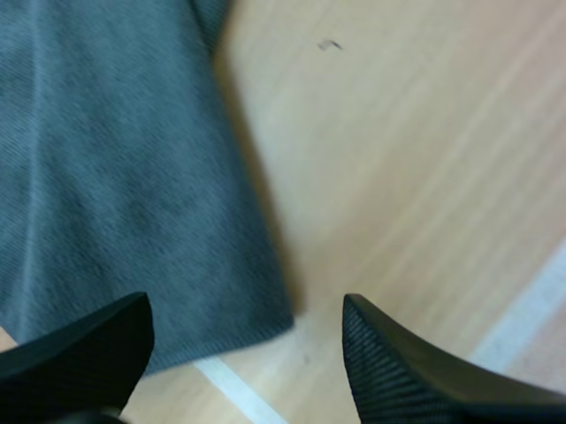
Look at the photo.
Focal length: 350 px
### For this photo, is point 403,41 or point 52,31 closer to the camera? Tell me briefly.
Point 403,41 is closest.

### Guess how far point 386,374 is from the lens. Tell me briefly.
The depth is 7.5 cm.

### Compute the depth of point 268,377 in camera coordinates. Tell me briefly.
15.8 cm.

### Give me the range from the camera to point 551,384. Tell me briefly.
The depth is 12.8 cm.

